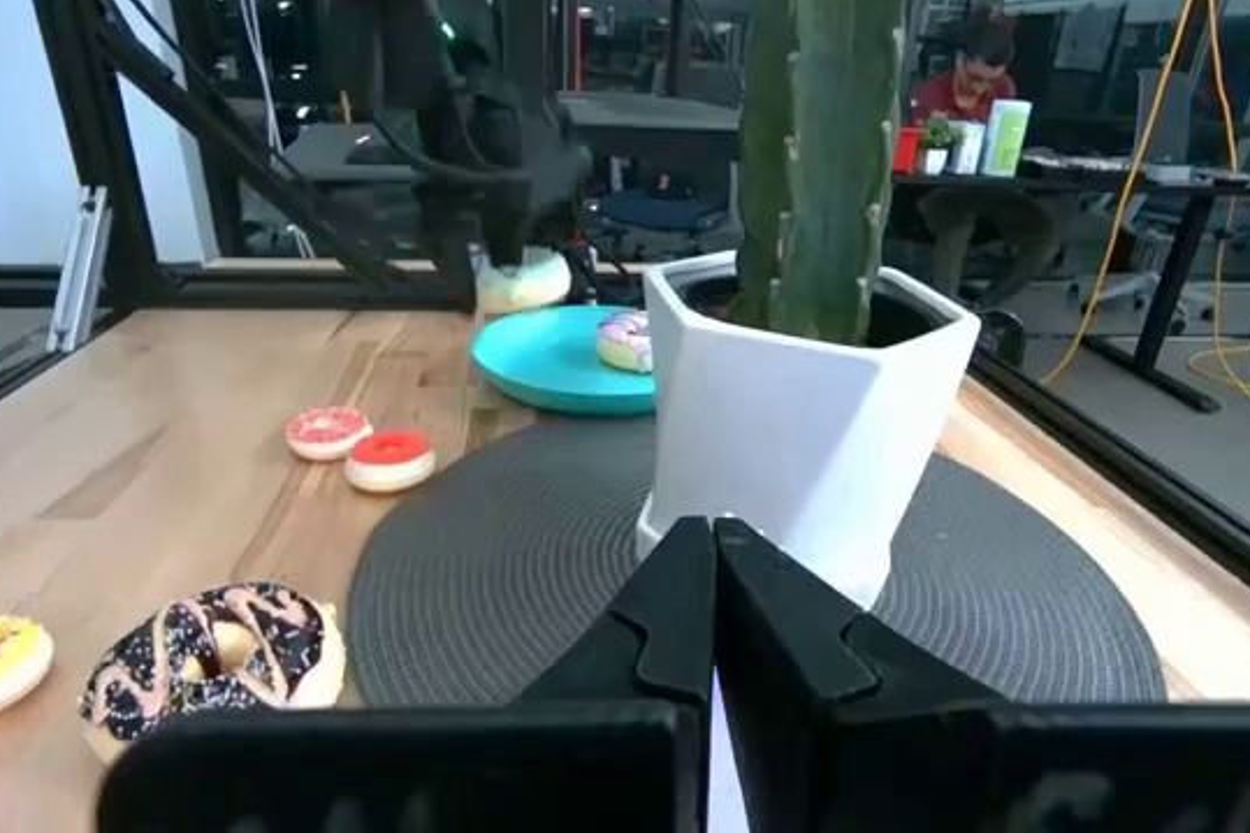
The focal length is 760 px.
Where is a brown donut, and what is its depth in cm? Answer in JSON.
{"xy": [240, 648], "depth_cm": 28.1}
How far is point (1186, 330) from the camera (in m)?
3.093
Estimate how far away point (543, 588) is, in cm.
35.8
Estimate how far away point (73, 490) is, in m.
0.418
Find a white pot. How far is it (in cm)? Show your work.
Location: (801, 418)
Endpoints: (658, 390), (932, 450)
Apparent size = √((932 - 658)² + (450 - 390)²) = 280 px
Actual size ≈ 11.8 cm
Depth = focal length · actual size / apparent size = 760 · 11.8 / 280 = 32.0 cm
